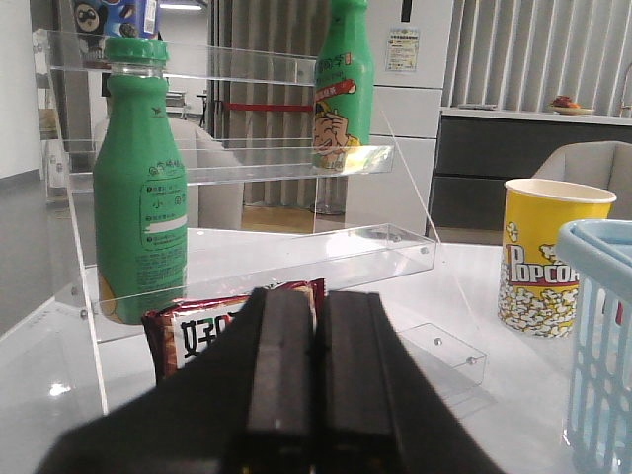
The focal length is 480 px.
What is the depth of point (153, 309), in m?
0.353
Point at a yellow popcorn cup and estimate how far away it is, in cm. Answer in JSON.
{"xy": [538, 283], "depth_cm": 57.2}
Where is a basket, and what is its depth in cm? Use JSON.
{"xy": [595, 247], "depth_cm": 32.5}
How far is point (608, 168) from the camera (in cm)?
162.6
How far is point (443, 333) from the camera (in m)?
0.587
